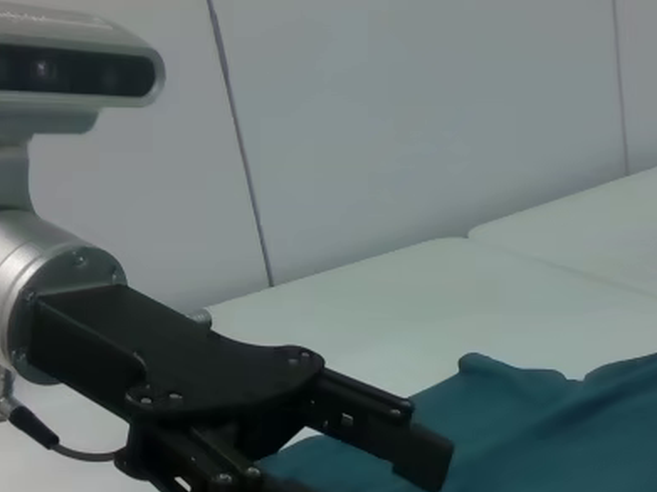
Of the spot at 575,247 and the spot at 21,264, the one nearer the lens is the spot at 21,264.
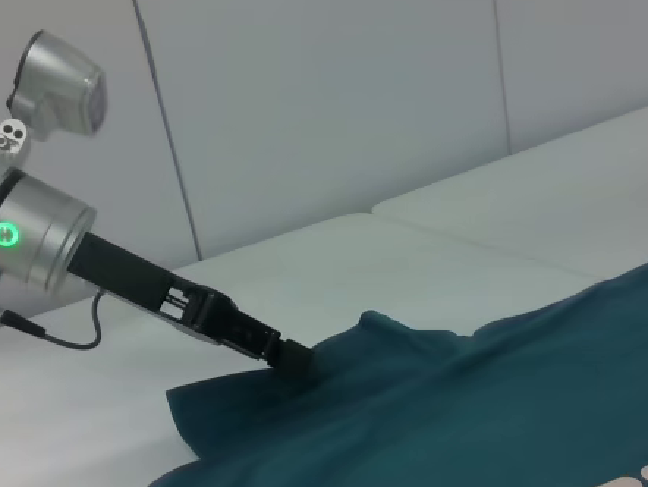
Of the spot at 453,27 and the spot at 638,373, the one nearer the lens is the spot at 638,373.
